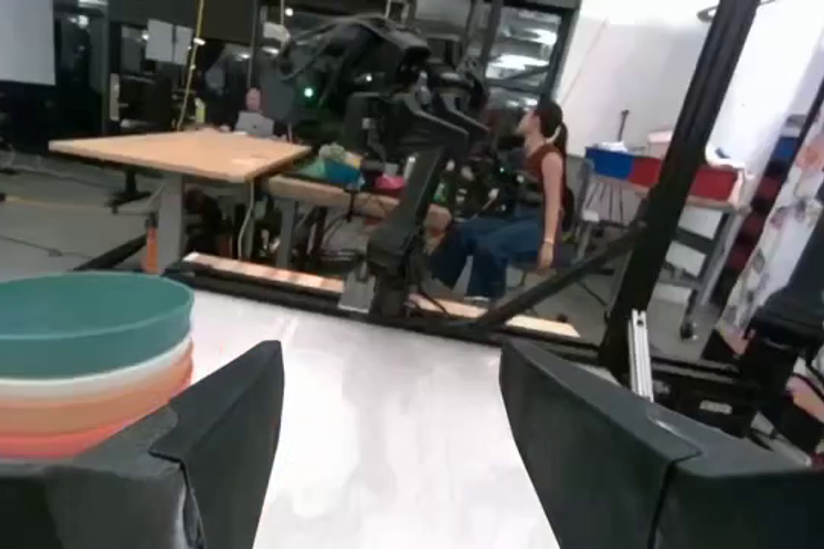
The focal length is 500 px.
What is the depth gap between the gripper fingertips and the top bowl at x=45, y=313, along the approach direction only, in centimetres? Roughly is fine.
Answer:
about 23 centimetres
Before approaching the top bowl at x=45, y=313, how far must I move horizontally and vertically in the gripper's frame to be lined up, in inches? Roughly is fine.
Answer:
left 9 inches / down 4 inches
